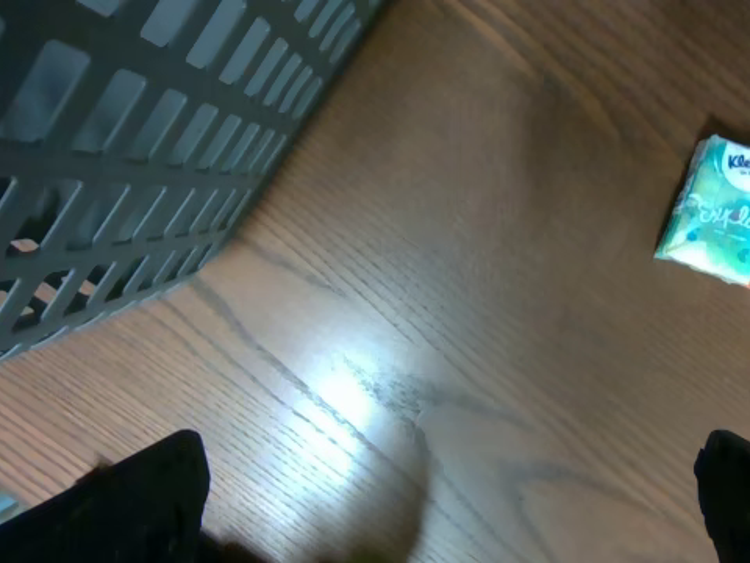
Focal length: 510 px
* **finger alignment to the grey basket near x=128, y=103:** 0.096m to the left / 0.054m up
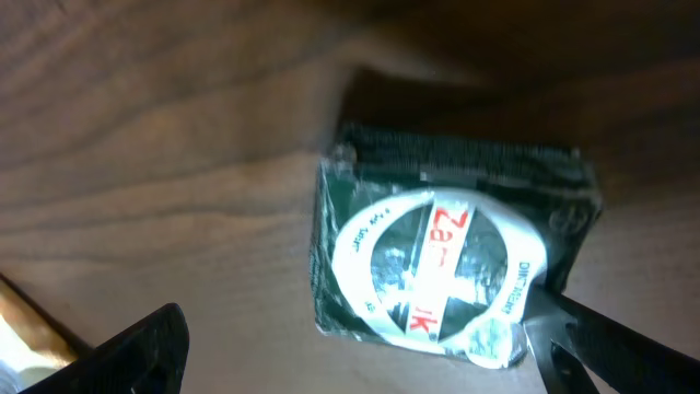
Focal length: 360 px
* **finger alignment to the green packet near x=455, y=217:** 0.026m to the right / 0.031m up
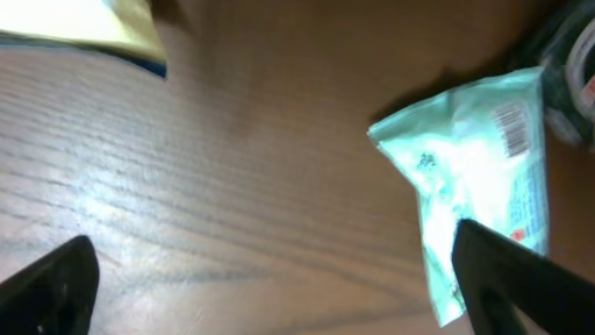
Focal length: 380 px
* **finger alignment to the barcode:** 0.112m to the right / 0.003m up
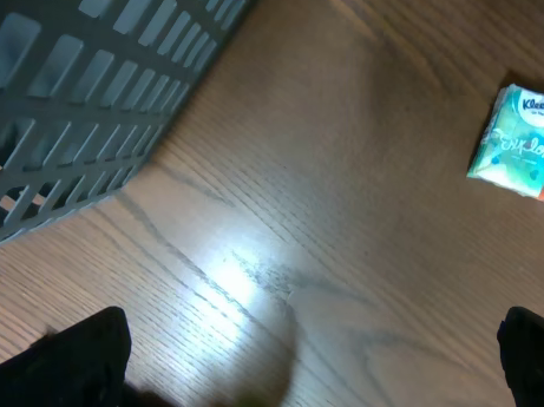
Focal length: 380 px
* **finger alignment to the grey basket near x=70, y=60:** 0.096m to the left / 0.054m up
